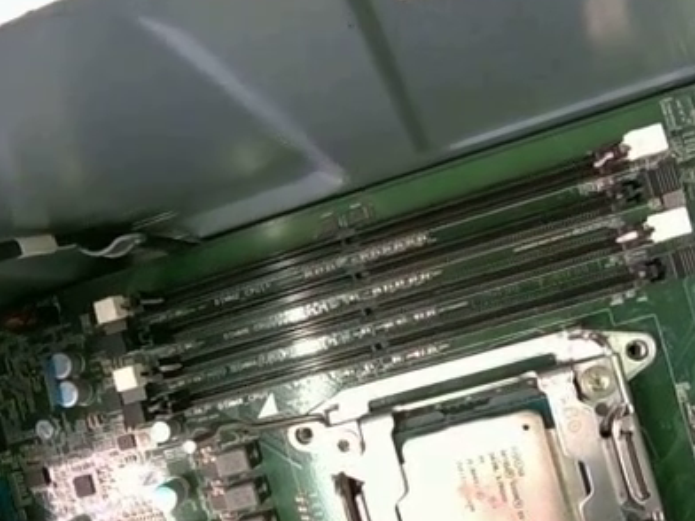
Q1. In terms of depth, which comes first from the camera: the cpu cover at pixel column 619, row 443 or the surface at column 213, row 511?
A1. the cpu cover at pixel column 619, row 443

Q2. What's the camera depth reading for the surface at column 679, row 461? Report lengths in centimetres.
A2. 17.7 cm

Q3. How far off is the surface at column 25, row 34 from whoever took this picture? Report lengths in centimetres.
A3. 8.2 cm

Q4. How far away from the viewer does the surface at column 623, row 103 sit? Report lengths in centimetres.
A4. 18.2 cm

